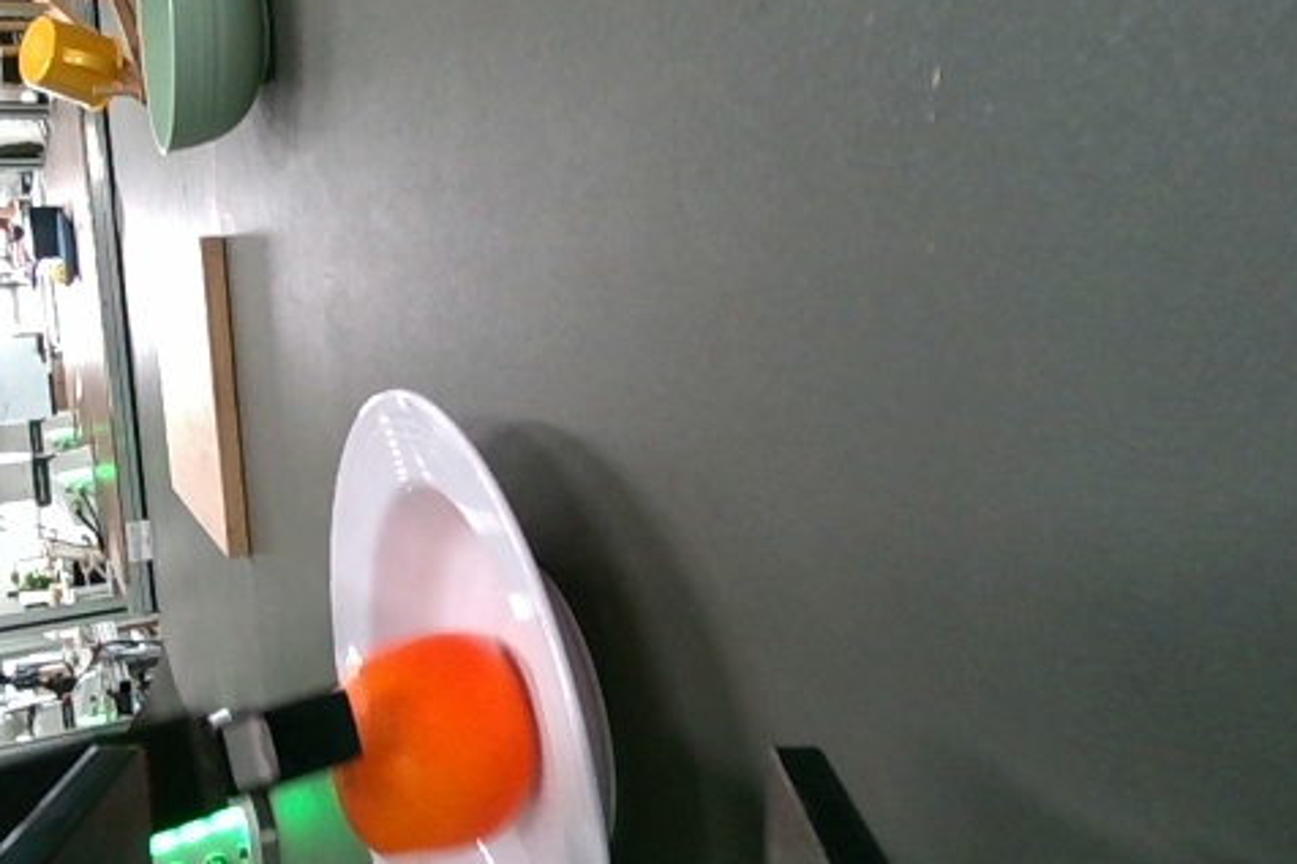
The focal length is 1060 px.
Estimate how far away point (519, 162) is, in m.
0.316
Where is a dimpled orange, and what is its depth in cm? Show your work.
Location: (448, 767)
Edge pixels: (419, 640), (449, 845)
Apparent size = √((449 - 419)² + (845 - 640)²) = 207 px
True size ≈ 6.0 cm
Depth = focal length × true size / apparent size = 1060 × 6.0 / 207 = 30.7 cm
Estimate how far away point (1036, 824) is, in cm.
17.0
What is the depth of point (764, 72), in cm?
21.2
